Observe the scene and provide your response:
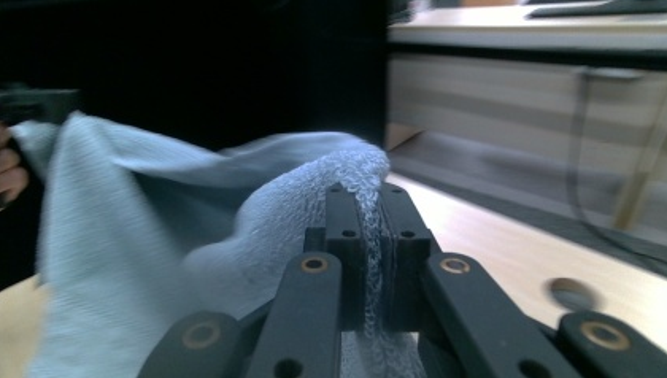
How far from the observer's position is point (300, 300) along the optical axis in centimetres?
6.1

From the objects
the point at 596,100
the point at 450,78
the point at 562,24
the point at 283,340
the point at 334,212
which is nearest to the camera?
the point at 283,340

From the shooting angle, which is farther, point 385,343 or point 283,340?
point 385,343

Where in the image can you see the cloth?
(156, 229)

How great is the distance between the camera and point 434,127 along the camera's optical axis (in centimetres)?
169.4

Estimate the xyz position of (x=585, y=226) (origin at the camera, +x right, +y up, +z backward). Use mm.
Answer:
(1007, -150, -1371)

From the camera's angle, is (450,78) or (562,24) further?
(450,78)

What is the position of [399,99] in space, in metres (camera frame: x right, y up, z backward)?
(0.336, 0.458, -1.763)

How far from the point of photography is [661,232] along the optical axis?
4.248 ft

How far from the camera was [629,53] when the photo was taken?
0.82m

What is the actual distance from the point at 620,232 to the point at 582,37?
0.86 metres

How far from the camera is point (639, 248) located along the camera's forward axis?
1252 millimetres

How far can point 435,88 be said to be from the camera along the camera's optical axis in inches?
62.29

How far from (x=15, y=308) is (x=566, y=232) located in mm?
1624

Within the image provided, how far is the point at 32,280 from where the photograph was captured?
50.6 cm

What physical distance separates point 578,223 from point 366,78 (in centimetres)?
103.8

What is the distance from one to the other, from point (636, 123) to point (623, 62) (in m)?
0.46

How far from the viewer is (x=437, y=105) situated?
1.62 m
